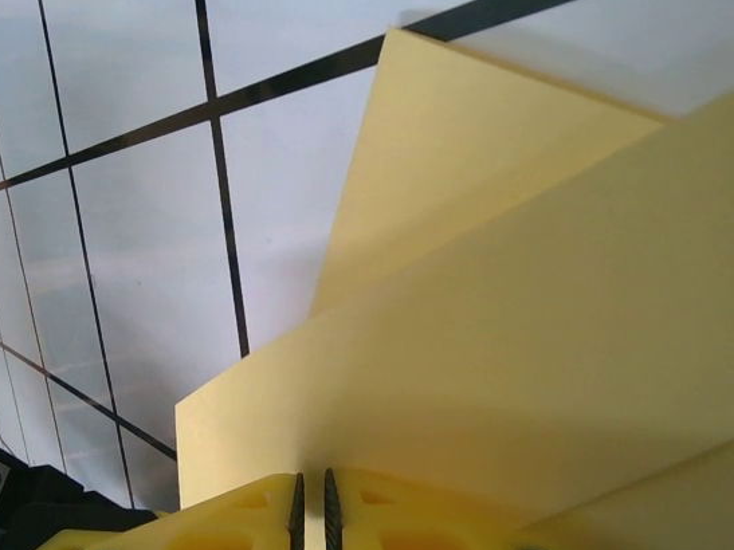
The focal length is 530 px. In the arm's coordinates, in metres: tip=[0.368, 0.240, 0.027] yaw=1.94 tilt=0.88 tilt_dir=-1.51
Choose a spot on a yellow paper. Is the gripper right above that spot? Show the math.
Yellow paper: pixel (544, 364)
Going straight down, the gripper lands at: (329, 492)
Error right in the picture: about 0.035 m
Error up in the picture: about 0.032 m
Picture right, in the arm's axes = (cos(yaw), sin(yaw)) = (cos(1.94), sin(1.94)) = (-0.361, 0.933)
Picture up, in the arm's axes = (-sin(yaw), cos(yaw)) = (-0.933, -0.361)
Move = error right * picture right + error up * picture up = 0.035 * (-0.361, 0.933) + 0.032 * (-0.933, -0.361) = (-0.042, 0.021) m
Goal = tip + move = (0.368, 0.240) + (-0.042, 0.021) = (0.326, 0.261) m
Distance to move = sqrt((-0.042)^2 + 0.021^2) = 0.047 m
Lined up (within 0.02 m)? 0.047 >= 0.02, so no
